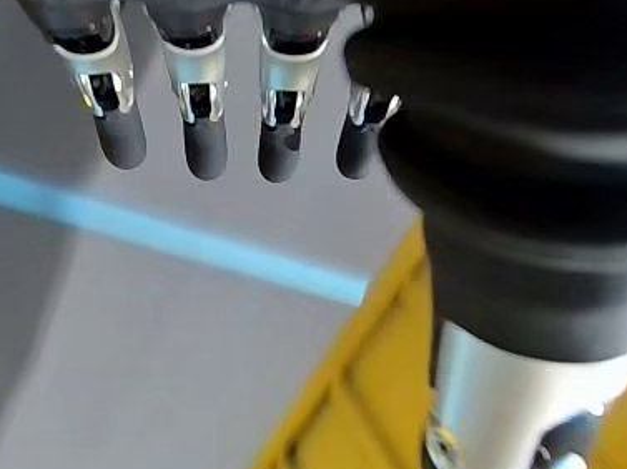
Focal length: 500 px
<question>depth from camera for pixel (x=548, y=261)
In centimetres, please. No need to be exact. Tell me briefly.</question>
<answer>The estimated depth of pixel (x=548, y=261) from the camera is 6 cm.</answer>
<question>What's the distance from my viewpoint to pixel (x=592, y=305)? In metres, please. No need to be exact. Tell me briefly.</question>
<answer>The camera sees pixel (x=592, y=305) at a depth of 0.07 m.</answer>
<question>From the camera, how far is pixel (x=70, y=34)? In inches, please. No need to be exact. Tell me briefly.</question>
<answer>Along the camera's viewing axis, pixel (x=70, y=34) is 4 in out.</answer>
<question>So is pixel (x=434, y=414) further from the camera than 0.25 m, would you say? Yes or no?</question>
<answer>no</answer>
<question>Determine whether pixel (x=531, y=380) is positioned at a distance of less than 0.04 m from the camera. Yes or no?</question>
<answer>no</answer>
